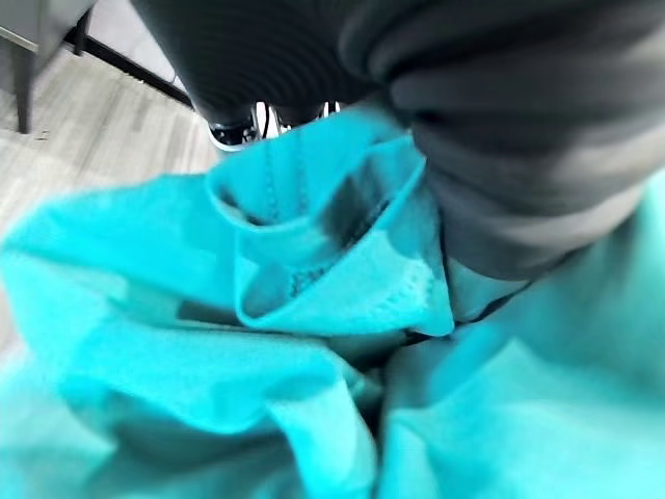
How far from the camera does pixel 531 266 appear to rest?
0.254 feet

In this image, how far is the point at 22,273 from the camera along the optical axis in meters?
0.08

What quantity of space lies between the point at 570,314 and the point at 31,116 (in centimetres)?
107.5

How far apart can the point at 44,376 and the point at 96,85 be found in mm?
1107

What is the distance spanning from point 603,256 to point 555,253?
0.01 meters

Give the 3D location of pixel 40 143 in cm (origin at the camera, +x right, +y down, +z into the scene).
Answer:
(-66.9, -27.5, 71.5)

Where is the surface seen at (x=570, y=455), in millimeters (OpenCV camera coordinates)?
(50, 41, 70)

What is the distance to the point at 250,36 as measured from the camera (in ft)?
0.20

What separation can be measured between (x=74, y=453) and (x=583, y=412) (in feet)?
0.41

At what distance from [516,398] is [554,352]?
0.01 meters

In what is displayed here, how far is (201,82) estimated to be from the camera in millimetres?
84

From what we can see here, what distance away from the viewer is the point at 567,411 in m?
0.07

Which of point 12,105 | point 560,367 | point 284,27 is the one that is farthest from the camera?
point 12,105

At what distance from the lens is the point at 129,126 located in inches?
34.25

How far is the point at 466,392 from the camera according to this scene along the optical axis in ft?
0.27

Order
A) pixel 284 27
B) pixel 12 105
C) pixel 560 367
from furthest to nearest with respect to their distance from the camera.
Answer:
pixel 12 105 → pixel 560 367 → pixel 284 27

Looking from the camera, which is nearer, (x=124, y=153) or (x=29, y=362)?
(x=29, y=362)

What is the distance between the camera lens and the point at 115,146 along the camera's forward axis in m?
0.83

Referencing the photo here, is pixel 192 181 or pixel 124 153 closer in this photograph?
pixel 192 181

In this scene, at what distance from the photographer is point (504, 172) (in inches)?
2.40

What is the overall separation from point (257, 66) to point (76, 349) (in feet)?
0.26

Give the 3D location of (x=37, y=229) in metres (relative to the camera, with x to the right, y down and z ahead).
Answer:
(-0.074, -0.009, 0.079)

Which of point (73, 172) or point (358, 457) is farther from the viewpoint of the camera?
point (73, 172)
